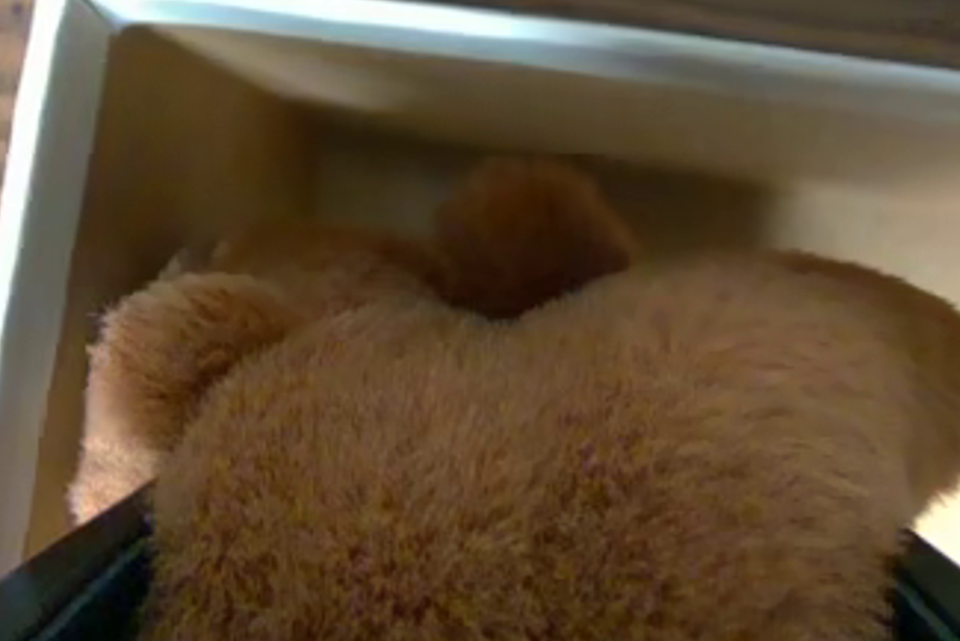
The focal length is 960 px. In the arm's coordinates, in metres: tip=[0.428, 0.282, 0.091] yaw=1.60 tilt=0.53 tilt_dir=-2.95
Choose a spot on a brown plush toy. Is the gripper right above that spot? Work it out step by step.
Brown plush toy: at (542, 453)
Going straight down, the gripper lands at: (500, 560)
Gap right in the image: about 0.005 m
Gap up in the image: about 0.015 m
Image right, in the arm's axes = (cos(yaw), sin(yaw)) = (cos(1.60), sin(1.60)) = (-0.029, 1.000)
Image up, in the arm's axes = (-sin(yaw), cos(yaw)) = (-1.000, -0.029)
Move = gap right * image right + gap up * image up = 0.005 * (-0.029, 1.000) + 0.015 * (-1.000, -0.029) = (-0.015, 0.005) m
Goal = tip + move = (0.428, 0.282) + (-0.015, 0.005) = (0.413, 0.287) m
Length of the move = sqrt((-0.015)^2 + 0.005^2) = 0.016 m
Lined up (within 0.02 m)? 0.016 < 0.02, so yes
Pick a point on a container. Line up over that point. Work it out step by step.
Container: at (450, 42)
Going straight down, the gripper lands at: (500, 560)
Gap right in the image: about -0.005 m
Gap up in the image: about 0.053 m
Image right, in the arm's axes = (cos(yaw), sin(yaw)) = (cos(1.60), sin(1.60)) = (-0.029, 1.000)
Image up, in the arm's axes = (-sin(yaw), cos(yaw)) = (-1.000, -0.029)
Move = gap right * image right + gap up * image up = -0.005 * (-0.029, 1.000) + 0.053 * (-1.000, -0.029) = (-0.053, -0.007) m
Goal = tip + move = (0.428, 0.282) + (-0.053, -0.007) = (0.375, 0.275) m
Length of the move = sqrt((-0.053)^2 + (-0.007)^2) = 0.053 m
Lined up already (within 0.02 m)? 0.053 >= 0.02, so no
